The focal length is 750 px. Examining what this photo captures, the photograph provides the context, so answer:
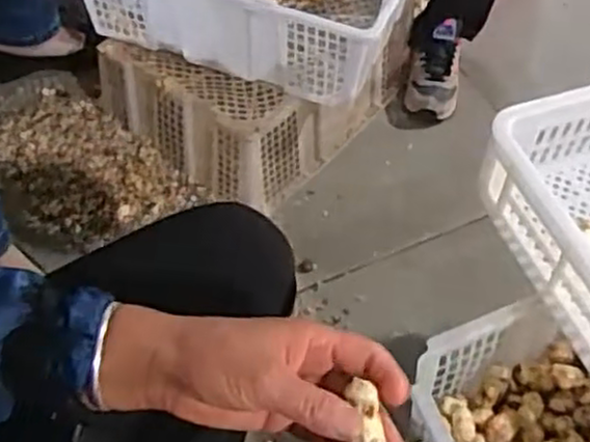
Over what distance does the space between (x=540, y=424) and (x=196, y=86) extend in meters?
0.683

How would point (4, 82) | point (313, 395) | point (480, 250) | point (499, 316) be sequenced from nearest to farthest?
point (313, 395) → point (499, 316) → point (480, 250) → point (4, 82)

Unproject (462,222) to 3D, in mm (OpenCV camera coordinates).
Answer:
(263, 2, 1169)

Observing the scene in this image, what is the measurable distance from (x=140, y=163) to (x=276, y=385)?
0.861 meters

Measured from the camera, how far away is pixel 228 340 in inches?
16.59

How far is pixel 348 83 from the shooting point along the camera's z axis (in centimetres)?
103.8

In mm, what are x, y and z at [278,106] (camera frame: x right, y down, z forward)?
(-23, -170, 1107)

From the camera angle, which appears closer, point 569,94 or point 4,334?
point 4,334

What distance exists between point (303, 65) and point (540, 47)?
762 mm

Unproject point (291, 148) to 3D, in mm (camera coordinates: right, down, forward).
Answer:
(-5, -111, 1146)

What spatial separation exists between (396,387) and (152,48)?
859mm

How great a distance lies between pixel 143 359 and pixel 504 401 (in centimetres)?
43.0

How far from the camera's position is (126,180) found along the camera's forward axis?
1194mm

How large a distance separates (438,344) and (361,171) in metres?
0.580

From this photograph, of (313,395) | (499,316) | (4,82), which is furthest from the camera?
(4,82)

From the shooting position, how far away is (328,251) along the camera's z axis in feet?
3.820

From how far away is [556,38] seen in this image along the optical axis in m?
1.577

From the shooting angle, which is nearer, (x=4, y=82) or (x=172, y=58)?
(x=172, y=58)

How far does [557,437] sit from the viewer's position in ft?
2.287

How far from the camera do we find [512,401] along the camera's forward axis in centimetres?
73.1

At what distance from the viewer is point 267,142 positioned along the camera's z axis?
1.103 meters

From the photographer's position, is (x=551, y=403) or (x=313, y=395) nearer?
(x=313, y=395)

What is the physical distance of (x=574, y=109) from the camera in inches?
28.74
